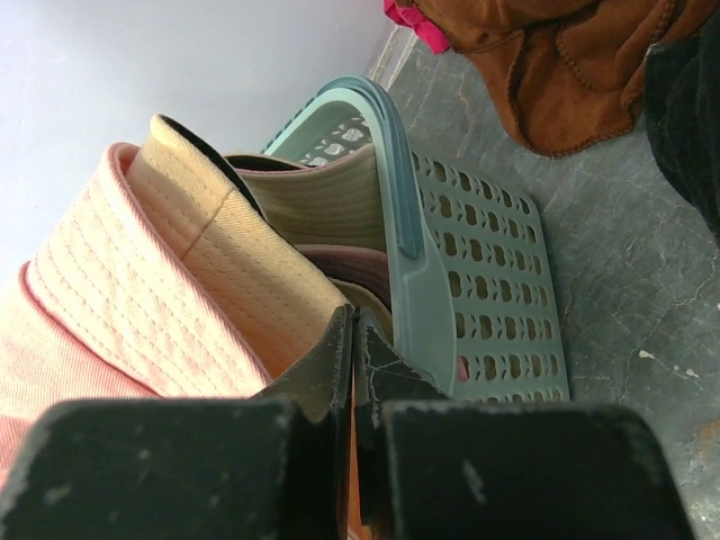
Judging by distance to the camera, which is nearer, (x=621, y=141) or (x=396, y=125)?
(x=396, y=125)

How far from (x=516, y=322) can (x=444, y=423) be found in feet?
0.805

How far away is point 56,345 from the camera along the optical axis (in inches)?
7.07

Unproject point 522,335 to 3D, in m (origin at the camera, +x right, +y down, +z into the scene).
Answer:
(0.098, 0.039, 0.264)

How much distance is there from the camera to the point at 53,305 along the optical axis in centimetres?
18.0

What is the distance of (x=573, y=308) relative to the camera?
30.0 centimetres

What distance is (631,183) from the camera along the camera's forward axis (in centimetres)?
27.7

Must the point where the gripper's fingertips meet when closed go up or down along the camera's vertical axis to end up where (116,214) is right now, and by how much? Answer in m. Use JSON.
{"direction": "up", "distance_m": 0.039}

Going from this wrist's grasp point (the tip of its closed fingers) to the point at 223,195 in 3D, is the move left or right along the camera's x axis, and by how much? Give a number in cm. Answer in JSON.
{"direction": "left", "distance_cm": 5.1}

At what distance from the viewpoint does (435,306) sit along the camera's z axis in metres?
0.197

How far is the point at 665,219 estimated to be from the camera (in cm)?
25.9

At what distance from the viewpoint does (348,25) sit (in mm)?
454

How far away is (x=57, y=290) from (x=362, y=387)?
0.522ft

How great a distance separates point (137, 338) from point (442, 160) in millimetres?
179

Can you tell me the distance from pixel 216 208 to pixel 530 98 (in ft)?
0.874

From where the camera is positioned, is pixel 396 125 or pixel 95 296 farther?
pixel 396 125

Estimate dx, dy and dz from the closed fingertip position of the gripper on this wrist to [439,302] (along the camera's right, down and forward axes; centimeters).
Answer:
(3.8, -0.3, 5.1)

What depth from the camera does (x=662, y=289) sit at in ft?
0.843

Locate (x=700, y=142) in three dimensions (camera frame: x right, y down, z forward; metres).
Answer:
(0.140, -0.053, 0.179)

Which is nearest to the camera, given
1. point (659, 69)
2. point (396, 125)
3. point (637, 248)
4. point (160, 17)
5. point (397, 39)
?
point (396, 125)

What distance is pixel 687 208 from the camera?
0.822ft

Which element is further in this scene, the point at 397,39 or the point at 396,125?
the point at 397,39

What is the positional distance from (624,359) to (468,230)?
0.428 ft

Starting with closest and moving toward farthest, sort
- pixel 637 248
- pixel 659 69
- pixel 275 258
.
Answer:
pixel 275 258, pixel 659 69, pixel 637 248

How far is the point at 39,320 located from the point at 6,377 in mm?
31

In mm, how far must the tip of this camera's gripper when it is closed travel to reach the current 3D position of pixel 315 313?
26

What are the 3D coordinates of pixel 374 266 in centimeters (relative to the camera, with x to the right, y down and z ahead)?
(0.7, -0.3, 21.1)
